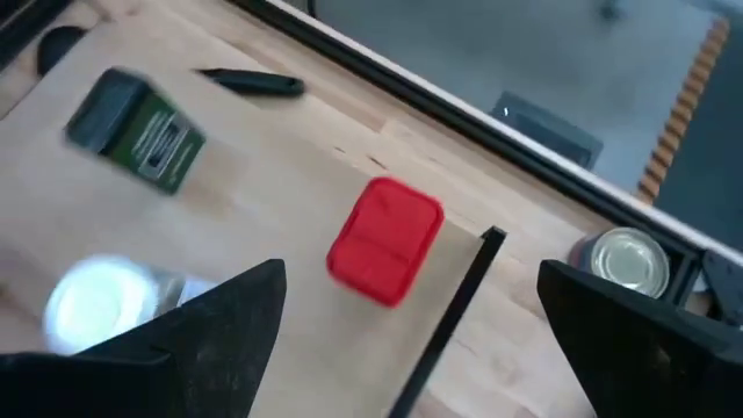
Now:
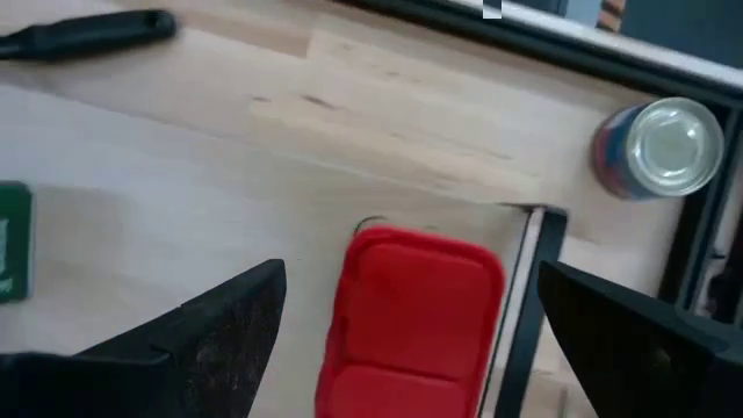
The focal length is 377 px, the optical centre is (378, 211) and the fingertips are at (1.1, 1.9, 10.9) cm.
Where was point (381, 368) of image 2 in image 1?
[368, 241]
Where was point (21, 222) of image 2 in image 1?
[194, 149]
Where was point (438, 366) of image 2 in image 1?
[398, 249]
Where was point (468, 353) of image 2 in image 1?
[415, 246]
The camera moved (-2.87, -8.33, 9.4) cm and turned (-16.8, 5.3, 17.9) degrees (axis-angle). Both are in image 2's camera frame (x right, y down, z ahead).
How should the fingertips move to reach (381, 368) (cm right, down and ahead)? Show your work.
Same point in image 1: (368, 241)
Lens distortion: small
Without the rotation = (368, 241) rotated by (16.8, -5.3, -17.9) degrees = (325, 138)
Disparity in y = 138 - 368 = -230 px
Pixels from centre = 138 - 211 = -73 px
Depth = (focal length * move down - pixels from centre * move ahead) / disparity = (377 * (-8.33) - (-73) * 9.4) / (-230) = (-3140.41 - (-686.2)) / (-230) = -2454.21 / (-230) = 10.7 cm
Right of the camera = (x - centre x) * depth / focal length = (381 - 378) * 10.7 / 377 = 0.1 cm
Down from the camera = (y - centre y) * depth / focal length = (368 - 211) * 10.7 / 377 = 4.5 cm
From the fingertips = (right, down, depth) - fingertips = (0.1, 4.5, 10.7) - (1.1, 1.9, 10.9) = (-1.0, 2.6, -0.2) cm
If I closed now, would that point be between the fingertips? no
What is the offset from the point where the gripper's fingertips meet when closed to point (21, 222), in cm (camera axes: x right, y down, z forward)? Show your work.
Same point in image 1: (194, 149)
Lens distortion: small
Without the rotation = (194, 149) rotated by (16.8, -5.3, -17.9) degrees = (103, 98)
Disparity in y = 98 - 222 = -124 px
Pixels from centre = 98 - 211 = -113 px
Depth = (focal length * move down - pixels from centre * move ahead) / disparity = (377 * (-8.33) - (-113) * 9.4) / (-124) = (-3140.41 - (-1062.2)) / (-124) = -2078.21 / (-124) = 16.8 cm
Right of the camera: about -16.1 cm
Down from the camera: about 0.5 cm
From the fingertips = (right, down, depth) - fingertips = (-16.1, 0.5, 16.8) - (1.1, 1.9, 10.9) = (-17.2, -1.4, 5.9) cm
If I closed now, would that point be between the fingertips? no
